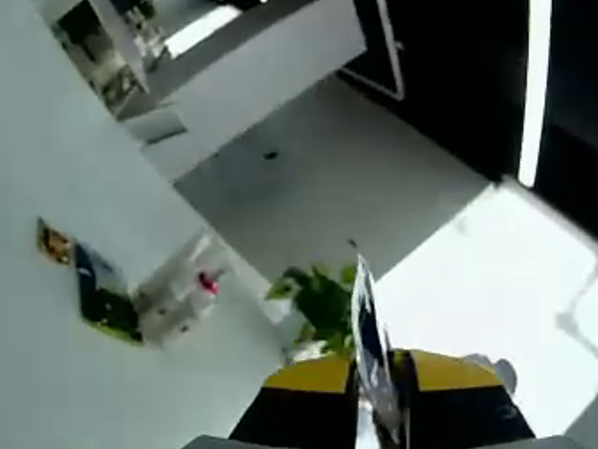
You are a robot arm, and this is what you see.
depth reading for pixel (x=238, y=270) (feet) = 4.9
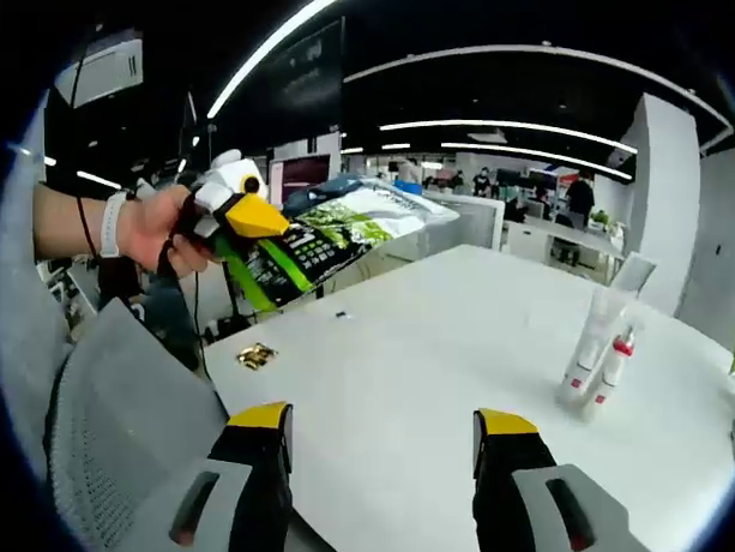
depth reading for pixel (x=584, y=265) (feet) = 10.5
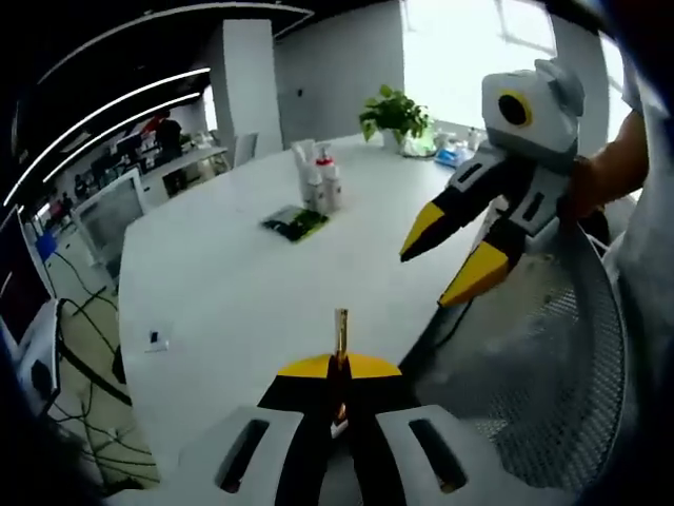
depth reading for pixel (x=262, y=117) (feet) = 8.1
